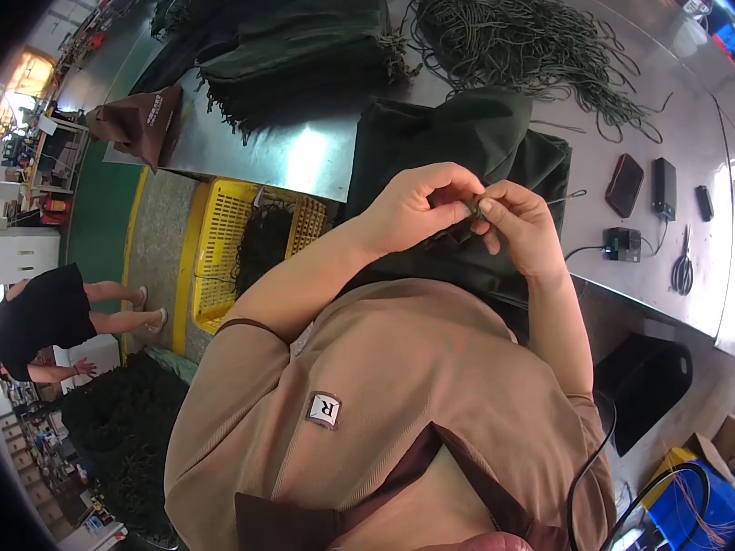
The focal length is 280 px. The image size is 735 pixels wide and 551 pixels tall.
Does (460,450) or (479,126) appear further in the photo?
(479,126)

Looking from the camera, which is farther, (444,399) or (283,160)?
(283,160)

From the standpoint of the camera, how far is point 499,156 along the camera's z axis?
12.93 inches

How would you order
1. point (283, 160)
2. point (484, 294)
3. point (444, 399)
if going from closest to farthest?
1. point (444, 399)
2. point (484, 294)
3. point (283, 160)

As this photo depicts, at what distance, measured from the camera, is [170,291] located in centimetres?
134.2

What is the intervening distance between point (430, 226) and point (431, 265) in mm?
235

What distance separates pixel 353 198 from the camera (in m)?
0.48

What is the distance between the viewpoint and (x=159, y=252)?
1.34 meters

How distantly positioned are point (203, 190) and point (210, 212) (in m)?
0.47

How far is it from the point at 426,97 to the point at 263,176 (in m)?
0.39

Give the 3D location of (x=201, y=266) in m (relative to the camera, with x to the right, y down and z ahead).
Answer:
(-0.652, -0.035, 0.970)

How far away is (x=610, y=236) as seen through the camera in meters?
0.42

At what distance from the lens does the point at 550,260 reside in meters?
0.26

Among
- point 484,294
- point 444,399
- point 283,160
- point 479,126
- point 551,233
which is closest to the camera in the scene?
point 444,399

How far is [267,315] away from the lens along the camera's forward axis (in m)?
0.32

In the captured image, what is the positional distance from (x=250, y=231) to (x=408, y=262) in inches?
35.23

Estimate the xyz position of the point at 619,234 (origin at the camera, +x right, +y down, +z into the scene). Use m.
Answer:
(0.504, -0.083, 0.394)

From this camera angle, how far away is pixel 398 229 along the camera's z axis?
27.7cm

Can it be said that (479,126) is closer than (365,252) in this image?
No

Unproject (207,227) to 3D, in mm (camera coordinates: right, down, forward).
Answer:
(-624, -181, 956)

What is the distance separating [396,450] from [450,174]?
23.8 cm

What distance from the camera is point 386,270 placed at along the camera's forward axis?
526 millimetres

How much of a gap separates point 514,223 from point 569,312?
0.418ft
